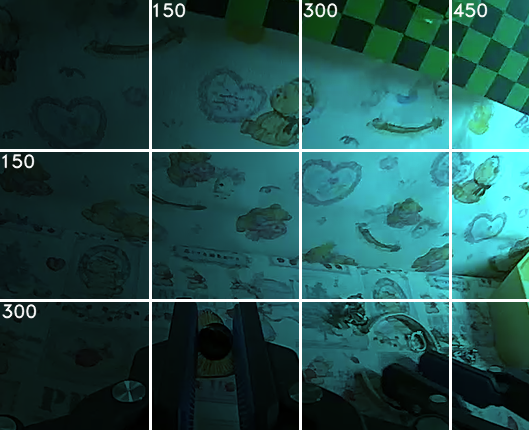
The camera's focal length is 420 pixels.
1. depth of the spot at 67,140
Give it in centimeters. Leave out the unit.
17.4
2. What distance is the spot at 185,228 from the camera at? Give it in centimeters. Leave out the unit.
22.3
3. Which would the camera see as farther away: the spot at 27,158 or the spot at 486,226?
spot at 486,226
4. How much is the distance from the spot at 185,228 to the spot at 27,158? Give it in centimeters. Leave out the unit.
9.1
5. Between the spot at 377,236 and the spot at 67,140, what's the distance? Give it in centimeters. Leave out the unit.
18.3
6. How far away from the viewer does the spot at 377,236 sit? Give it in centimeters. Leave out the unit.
25.2
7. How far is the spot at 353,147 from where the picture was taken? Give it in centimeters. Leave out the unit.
20.0
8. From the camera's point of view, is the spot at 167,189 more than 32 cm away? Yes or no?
no
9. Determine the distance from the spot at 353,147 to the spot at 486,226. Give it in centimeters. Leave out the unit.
12.8
